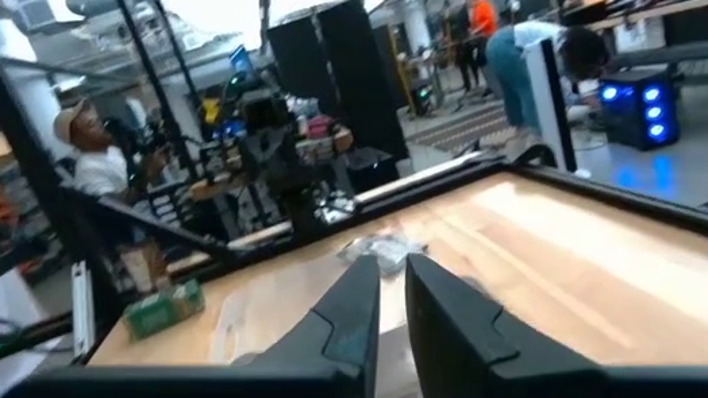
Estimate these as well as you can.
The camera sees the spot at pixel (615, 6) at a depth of 3.42 m.
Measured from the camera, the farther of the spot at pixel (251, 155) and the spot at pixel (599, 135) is the spot at pixel (599, 135).
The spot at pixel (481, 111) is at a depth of 4.35 m.
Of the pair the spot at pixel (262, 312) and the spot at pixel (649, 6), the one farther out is the spot at pixel (649, 6).
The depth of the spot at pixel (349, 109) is 3.19 m.
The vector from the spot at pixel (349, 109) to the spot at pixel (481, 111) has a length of 1.76 m.
